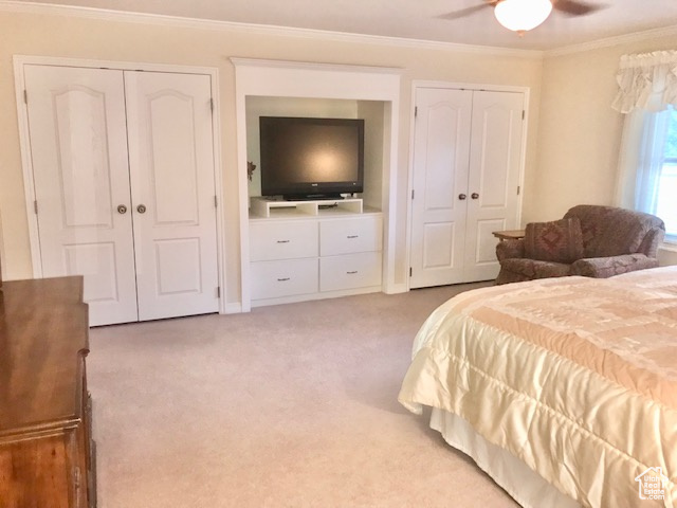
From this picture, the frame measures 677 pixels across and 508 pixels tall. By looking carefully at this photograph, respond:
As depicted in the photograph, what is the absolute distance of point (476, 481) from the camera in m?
2.35

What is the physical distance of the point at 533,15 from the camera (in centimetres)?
279

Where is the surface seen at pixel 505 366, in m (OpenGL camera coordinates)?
(0.67, -0.45, -2.20)

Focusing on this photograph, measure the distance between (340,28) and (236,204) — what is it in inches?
65.9

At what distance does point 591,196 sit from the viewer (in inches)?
204

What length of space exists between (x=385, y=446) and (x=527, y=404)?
2.71 feet

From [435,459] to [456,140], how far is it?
11.7ft

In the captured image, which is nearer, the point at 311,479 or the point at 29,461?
the point at 29,461

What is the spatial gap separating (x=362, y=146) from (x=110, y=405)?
3298 millimetres

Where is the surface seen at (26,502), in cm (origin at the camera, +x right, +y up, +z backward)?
(-75, -59, -131)

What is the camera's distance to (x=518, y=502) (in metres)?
2.18

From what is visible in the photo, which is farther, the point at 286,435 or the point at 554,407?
the point at 286,435

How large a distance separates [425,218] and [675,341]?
136 inches

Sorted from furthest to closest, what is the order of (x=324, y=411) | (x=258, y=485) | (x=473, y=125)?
(x=473, y=125) > (x=324, y=411) > (x=258, y=485)

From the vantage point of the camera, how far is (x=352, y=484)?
2.33m

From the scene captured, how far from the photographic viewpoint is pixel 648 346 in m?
1.96

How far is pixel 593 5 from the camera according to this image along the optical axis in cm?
371

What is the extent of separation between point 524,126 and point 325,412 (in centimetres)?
397

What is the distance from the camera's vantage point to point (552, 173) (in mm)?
5594

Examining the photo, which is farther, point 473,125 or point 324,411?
point 473,125

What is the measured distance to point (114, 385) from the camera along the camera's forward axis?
10.8 ft

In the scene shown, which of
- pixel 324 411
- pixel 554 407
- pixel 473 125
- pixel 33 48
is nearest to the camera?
pixel 554 407

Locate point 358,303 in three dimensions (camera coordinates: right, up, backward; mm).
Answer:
(179, -451, -5027)
